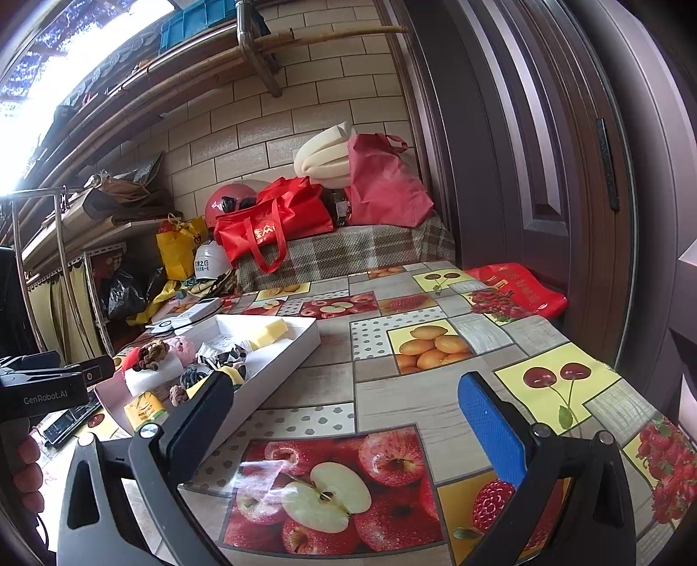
the tray near [279, 365] distance from lens (inches): 12.5
farther item, the spot at pixel [200, 143] vs the dark door near [544, 152]: spot at pixel [200, 143]
depth to the spot at pixel [517, 160] (inches): 24.3
closer one (the spot at pixel [339, 106], the spot at pixel [217, 337]): spot at pixel [217, 337]
